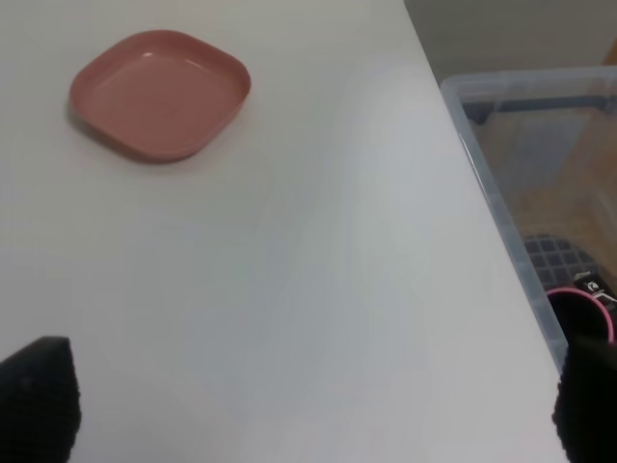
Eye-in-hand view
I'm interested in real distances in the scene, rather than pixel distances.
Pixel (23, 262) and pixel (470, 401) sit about 32 cm from each other.
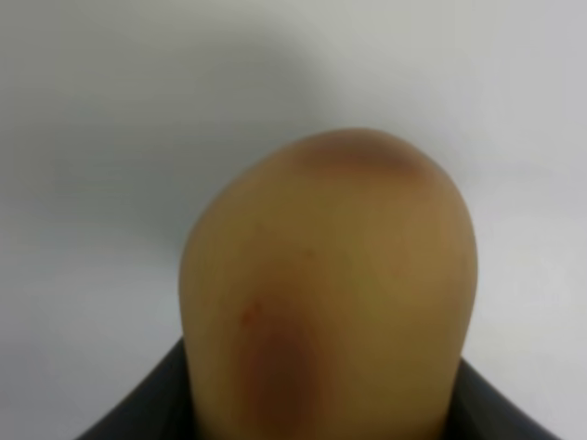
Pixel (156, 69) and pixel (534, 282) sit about 13 cm from each other.
